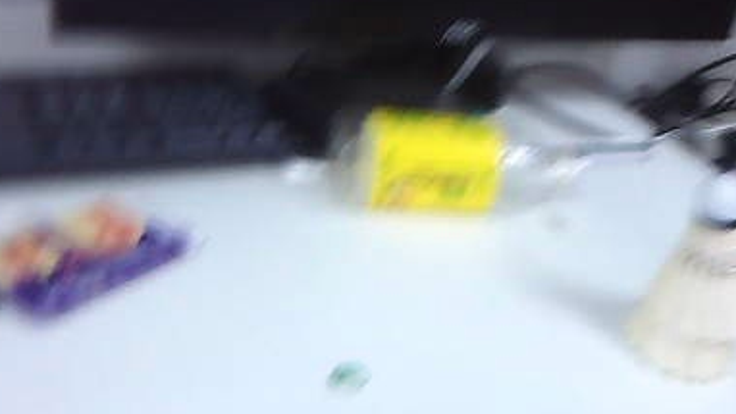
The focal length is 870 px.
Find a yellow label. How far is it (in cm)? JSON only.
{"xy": [430, 162], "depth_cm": 55.3}
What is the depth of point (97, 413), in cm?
37.7
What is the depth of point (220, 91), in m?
0.621
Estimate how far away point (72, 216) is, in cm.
49.1
